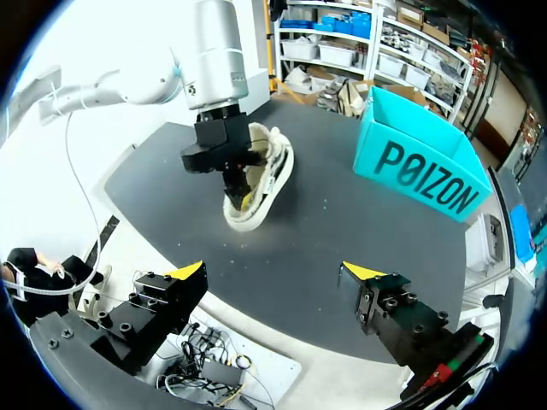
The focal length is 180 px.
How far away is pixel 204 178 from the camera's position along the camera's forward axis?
0.429 metres

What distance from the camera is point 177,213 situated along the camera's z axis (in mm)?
376

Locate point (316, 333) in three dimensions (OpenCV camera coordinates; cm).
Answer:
(6.9, 21.6, 23.6)

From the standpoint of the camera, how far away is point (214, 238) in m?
0.340

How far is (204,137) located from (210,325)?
3.038ft

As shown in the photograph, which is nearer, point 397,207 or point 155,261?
point 397,207

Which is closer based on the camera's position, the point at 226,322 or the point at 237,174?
the point at 237,174

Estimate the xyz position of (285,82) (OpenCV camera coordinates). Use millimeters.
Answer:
(162, -1764, 2212)

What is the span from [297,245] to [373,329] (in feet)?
0.874

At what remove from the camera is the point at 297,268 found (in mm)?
302

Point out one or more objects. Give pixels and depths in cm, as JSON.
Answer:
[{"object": "shoe", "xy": [263, 175], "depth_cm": 33.3}, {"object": "table", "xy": [342, 231], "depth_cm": 33.6}]

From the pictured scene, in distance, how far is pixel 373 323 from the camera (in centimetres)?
6.2

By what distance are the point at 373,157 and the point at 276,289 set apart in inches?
13.46

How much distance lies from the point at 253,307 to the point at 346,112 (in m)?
1.875

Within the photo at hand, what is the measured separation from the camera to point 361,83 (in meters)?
1.495

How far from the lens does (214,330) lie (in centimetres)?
72.5

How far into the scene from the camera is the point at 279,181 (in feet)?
1.197

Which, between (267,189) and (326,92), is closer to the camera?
(267,189)
